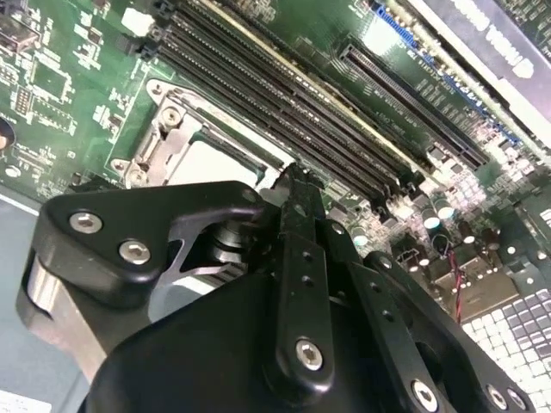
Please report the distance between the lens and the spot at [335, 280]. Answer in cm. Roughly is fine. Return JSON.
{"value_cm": 10}
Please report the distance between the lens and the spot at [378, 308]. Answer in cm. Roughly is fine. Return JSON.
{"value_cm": 8}
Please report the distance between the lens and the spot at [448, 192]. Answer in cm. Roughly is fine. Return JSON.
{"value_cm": 19}
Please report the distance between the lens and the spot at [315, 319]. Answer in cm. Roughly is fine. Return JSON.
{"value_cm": 7}
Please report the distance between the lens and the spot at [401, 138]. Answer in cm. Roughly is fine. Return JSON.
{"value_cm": 17}
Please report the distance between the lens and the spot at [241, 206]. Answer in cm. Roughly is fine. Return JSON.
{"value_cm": 10}
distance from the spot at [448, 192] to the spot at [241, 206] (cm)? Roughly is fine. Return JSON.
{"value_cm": 13}
